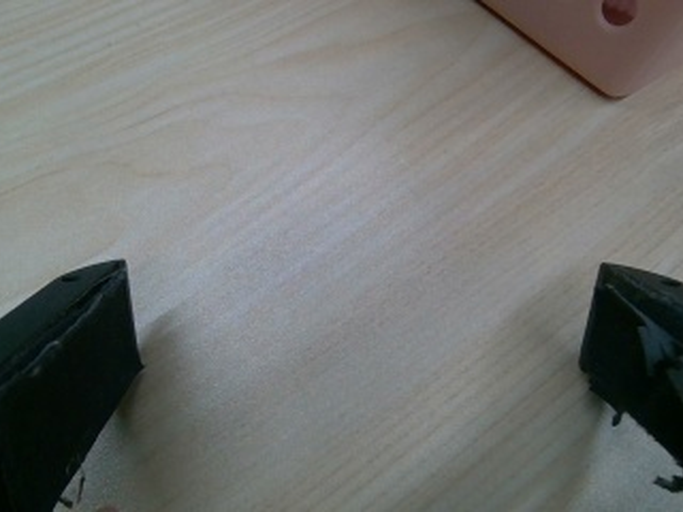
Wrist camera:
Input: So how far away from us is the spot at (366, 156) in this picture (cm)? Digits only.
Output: 12.9
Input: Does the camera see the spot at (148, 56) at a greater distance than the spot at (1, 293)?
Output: yes
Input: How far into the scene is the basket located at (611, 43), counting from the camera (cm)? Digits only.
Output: 13.2
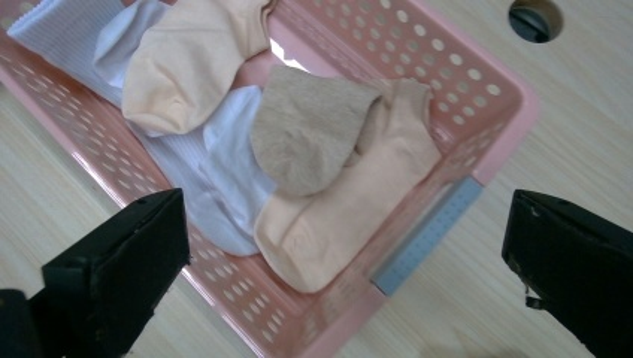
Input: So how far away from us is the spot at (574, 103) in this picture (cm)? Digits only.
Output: 27.4
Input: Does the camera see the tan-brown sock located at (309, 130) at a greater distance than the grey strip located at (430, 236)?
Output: yes
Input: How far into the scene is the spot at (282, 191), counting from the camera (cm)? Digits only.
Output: 24.8
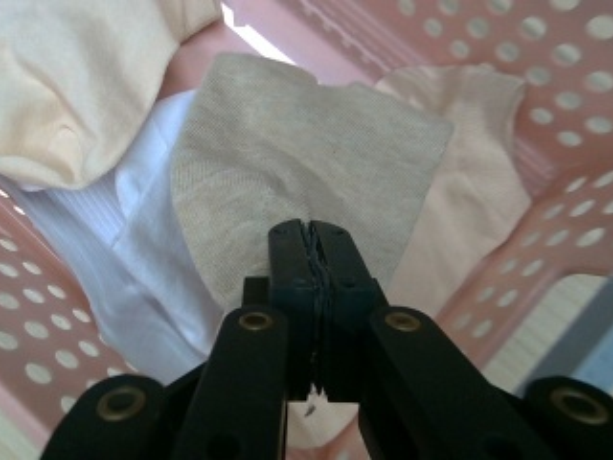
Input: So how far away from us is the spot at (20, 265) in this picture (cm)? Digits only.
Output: 16.2
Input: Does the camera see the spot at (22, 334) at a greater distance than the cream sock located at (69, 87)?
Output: no
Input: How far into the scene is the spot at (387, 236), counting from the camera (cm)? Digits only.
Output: 16.6
